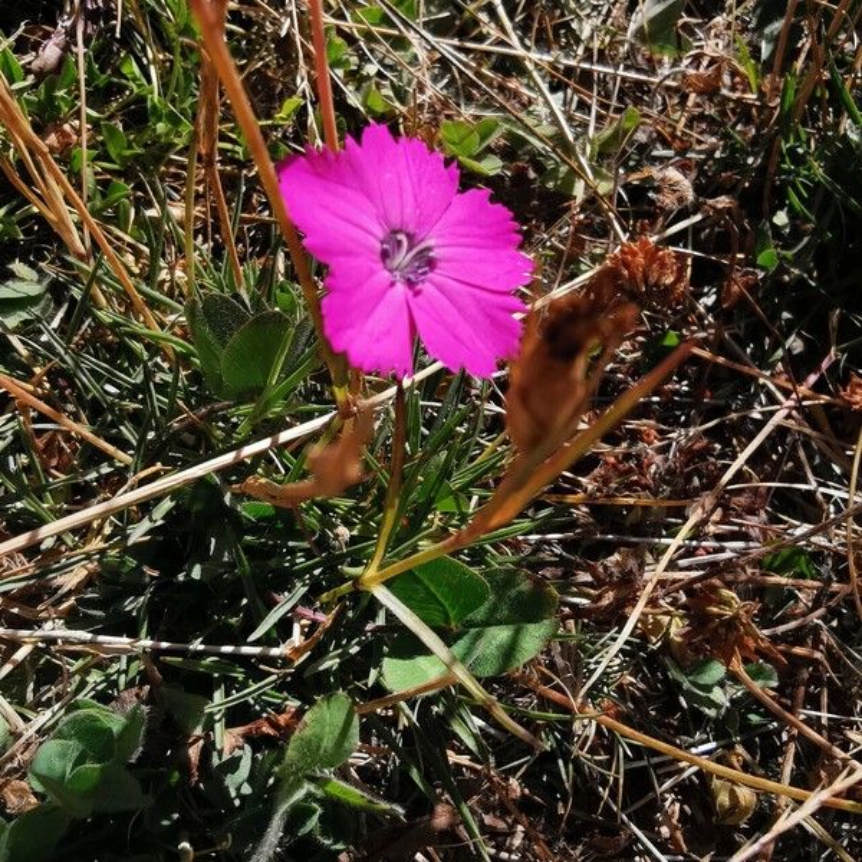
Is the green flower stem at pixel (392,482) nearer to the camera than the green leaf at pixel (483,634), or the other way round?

green flower stem

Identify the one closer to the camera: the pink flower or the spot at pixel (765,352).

pink flower

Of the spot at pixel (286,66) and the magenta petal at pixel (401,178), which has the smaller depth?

magenta petal at pixel (401,178)

